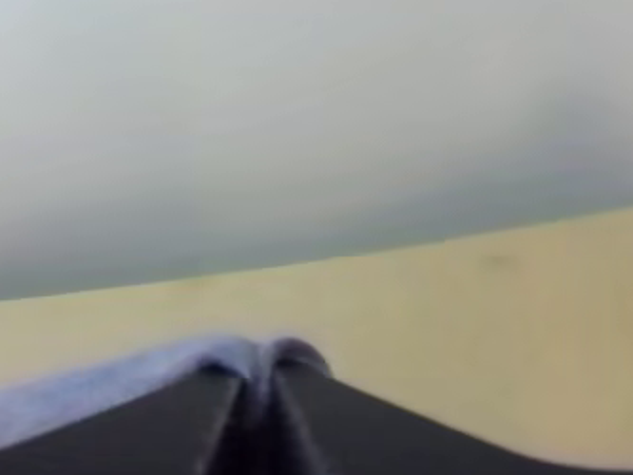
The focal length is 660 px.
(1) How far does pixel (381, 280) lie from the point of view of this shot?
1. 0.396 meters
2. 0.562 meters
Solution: 2. 0.562 meters
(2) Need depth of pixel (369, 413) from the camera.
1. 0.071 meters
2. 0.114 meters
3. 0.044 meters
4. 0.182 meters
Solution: 1. 0.071 meters
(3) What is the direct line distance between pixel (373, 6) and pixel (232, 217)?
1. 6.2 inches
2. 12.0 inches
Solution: 2. 12.0 inches
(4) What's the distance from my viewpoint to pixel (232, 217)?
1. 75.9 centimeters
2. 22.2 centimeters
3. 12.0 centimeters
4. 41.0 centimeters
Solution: 1. 75.9 centimeters
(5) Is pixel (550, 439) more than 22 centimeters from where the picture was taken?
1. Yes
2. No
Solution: 1. Yes
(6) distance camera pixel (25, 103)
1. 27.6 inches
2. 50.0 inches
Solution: 1. 27.6 inches
